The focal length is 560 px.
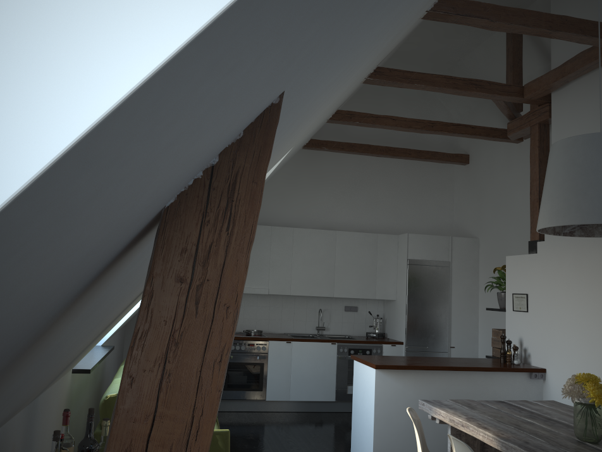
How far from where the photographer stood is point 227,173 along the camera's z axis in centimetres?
89

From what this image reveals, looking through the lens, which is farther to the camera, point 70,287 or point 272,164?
point 272,164

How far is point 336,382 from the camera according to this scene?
23.6ft

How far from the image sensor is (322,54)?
96cm

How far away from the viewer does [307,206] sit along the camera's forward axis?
8.13 m

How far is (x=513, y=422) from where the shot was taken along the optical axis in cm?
352

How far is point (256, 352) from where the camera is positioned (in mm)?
7022

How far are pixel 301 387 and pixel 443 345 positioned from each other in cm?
199

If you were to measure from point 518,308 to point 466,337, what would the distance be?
202 cm

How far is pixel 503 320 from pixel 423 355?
112cm

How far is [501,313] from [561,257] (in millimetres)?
2197

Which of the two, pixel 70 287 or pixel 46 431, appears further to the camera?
pixel 46 431

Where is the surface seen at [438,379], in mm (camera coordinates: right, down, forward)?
(1241, 1384, 5089)

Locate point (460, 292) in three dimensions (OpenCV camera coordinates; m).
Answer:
(2.17, 0.91, 7.69)

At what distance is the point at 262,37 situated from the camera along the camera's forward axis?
49cm

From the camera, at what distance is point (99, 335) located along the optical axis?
284 centimetres

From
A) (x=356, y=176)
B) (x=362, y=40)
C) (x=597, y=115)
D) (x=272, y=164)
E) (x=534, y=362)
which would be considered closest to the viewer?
(x=362, y=40)

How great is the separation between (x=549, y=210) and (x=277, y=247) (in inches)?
184

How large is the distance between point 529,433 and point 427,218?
548 centimetres

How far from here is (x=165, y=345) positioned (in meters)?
0.84

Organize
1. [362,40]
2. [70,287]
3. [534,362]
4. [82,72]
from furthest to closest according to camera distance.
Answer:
[534,362] → [362,40] → [70,287] → [82,72]

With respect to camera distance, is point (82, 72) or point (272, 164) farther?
point (272, 164)

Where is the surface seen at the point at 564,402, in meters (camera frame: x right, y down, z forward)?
(2.33, 1.56, 5.01)
